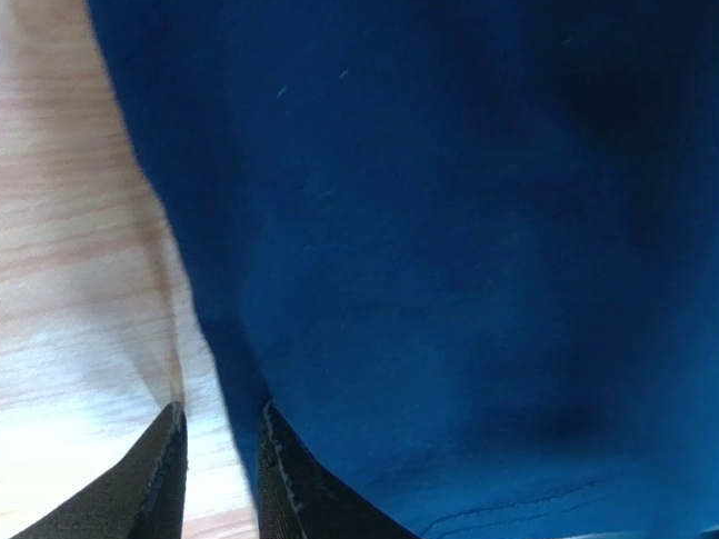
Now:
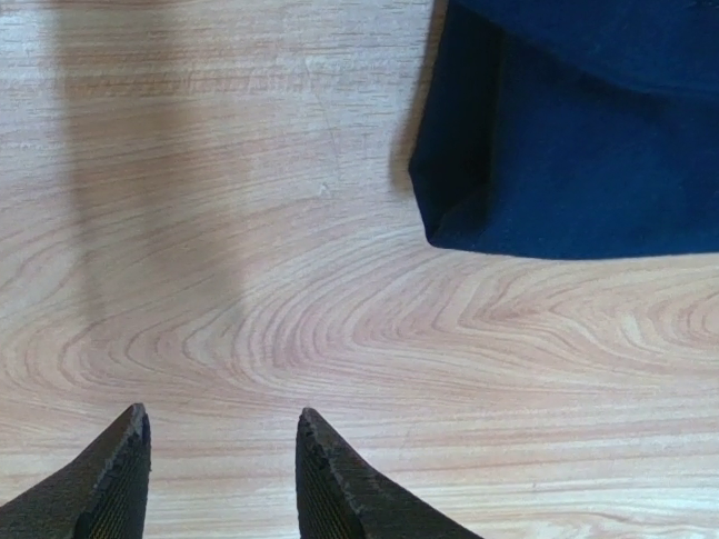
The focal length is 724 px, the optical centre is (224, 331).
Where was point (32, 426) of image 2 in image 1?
out of view
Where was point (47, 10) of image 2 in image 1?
out of view
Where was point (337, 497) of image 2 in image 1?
on the gripper
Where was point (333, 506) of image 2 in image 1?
on the gripper
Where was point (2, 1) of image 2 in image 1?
out of view
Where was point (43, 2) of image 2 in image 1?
out of view
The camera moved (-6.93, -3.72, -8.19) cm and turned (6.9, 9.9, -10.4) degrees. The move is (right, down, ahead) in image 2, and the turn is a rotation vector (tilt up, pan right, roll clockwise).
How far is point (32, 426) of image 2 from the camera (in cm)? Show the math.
In image 1: out of view, so can't triangulate
Estimated depth ≈ 18.6 cm
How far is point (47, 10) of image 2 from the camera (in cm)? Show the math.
In image 1: out of view, so can't triangulate
Estimated depth ≈ 12.9 cm
